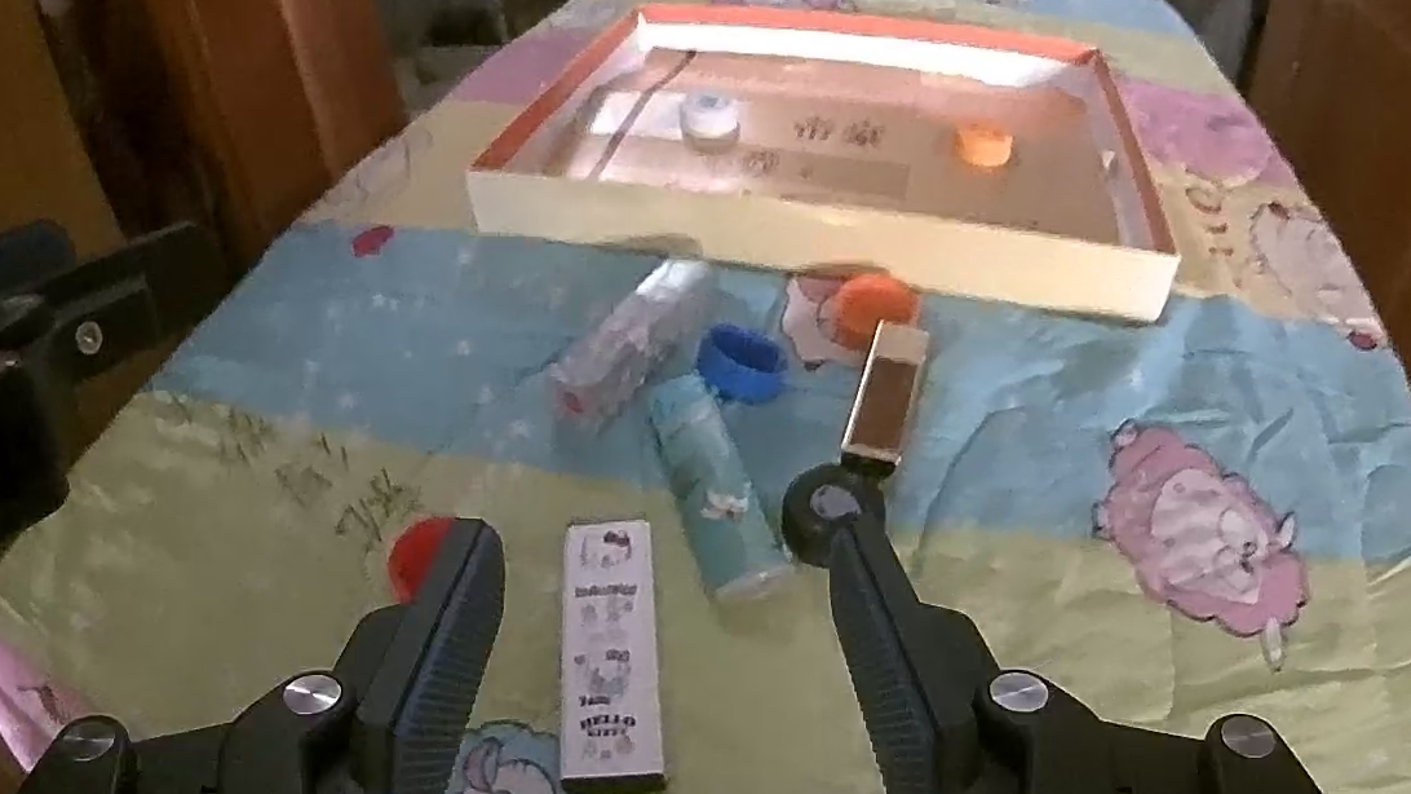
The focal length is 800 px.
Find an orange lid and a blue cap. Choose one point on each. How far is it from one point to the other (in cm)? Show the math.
Orange lid: at (870, 300), depth: about 28.7 cm
Blue cap: at (741, 364), depth: about 27.7 cm
Difference in the image plane: about 5.4 cm
Depth difference = 28.7 - 27.7 = 1.0 cm
Total distance = sqrt(difference in the image plane^2 + depth difference^2) = sqrt(5.4^2 + 1.0^2) = 5.5 cm
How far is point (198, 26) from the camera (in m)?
0.309
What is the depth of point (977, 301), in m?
0.295
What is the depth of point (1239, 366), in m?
0.256
